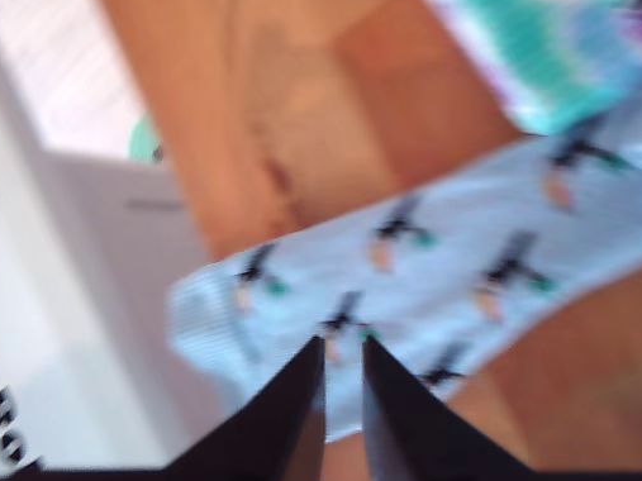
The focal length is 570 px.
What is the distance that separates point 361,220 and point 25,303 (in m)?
0.164

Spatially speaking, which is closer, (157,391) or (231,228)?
(231,228)

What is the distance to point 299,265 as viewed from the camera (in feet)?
0.714

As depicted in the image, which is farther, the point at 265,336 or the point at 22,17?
the point at 22,17

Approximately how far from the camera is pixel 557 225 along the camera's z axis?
0.182 meters

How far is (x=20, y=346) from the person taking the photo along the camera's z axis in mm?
268

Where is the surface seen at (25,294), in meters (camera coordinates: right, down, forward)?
(-0.134, 0.024, 0.265)

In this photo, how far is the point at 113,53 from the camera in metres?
0.252

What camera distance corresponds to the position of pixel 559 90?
17.4 cm

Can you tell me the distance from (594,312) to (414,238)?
0.063 m

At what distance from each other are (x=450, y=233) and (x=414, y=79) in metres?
0.057

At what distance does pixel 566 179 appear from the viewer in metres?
0.181

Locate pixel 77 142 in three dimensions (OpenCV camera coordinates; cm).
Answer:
(-11.1, -4.5, 26.6)

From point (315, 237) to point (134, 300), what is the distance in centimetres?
9.8

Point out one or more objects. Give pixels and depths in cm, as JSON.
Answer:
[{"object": "bird-print sock", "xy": [427, 257], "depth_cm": 19.5}]

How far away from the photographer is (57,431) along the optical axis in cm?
26.4

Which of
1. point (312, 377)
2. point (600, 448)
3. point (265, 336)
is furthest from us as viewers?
point (265, 336)

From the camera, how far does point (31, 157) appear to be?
272 mm
